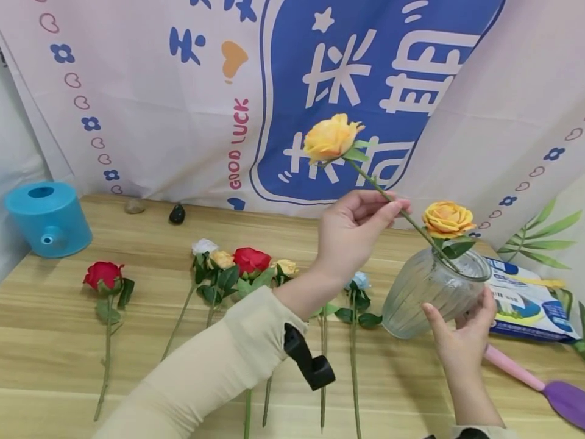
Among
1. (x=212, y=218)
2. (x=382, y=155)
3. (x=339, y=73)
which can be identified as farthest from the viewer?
(x=212, y=218)

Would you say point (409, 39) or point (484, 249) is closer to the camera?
point (409, 39)

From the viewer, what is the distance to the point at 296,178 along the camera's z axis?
0.667 m

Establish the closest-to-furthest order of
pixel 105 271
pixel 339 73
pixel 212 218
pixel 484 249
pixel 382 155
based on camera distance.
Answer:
1. pixel 105 271
2. pixel 339 73
3. pixel 382 155
4. pixel 212 218
5. pixel 484 249

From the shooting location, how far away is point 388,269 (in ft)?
2.084

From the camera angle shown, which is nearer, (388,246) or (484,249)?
(388,246)

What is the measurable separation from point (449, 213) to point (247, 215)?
0.437m

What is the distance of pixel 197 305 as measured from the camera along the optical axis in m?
0.472

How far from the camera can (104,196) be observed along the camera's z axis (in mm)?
666

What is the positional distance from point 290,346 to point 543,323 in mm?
523

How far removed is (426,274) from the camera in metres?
0.420

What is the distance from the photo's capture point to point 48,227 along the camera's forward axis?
443 mm

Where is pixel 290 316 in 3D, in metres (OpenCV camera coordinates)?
(-0.003, 0.100, 0.271)

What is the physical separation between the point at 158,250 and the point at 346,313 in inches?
14.80

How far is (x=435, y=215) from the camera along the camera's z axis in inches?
14.66

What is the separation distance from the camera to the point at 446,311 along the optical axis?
418mm

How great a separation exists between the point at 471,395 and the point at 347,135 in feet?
1.208

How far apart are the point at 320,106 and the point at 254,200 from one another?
0.269m

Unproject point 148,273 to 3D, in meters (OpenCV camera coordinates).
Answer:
(-0.259, 0.108, 0.511)

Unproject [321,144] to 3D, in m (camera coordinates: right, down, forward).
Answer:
(0.025, -0.072, 0.255)

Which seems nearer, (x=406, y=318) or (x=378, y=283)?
(x=406, y=318)

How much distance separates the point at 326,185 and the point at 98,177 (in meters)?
0.517

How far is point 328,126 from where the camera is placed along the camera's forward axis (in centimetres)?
26.1
